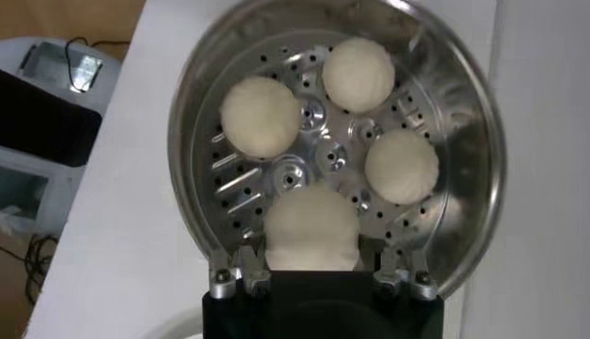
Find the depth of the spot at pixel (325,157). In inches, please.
12.4

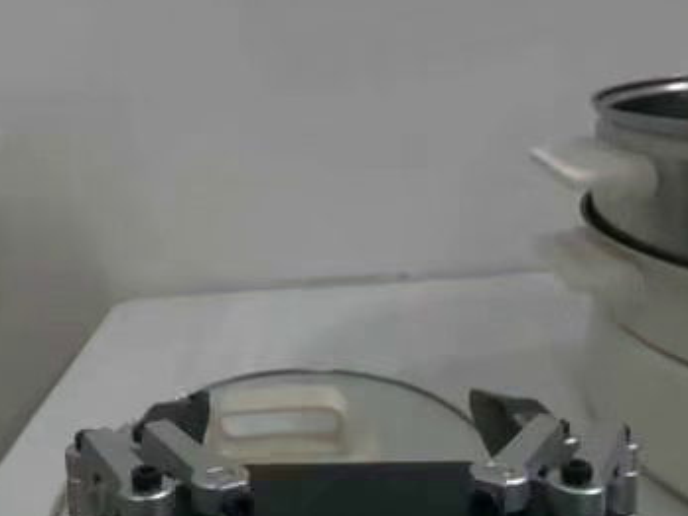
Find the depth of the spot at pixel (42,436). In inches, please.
18.8

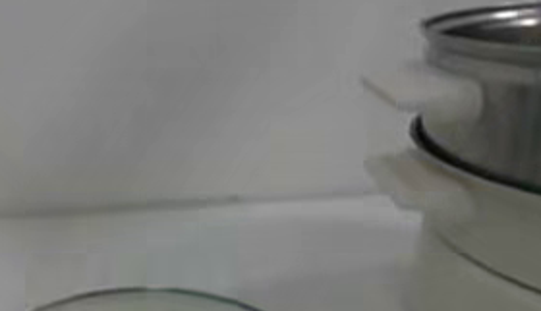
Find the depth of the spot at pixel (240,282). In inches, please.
22.0

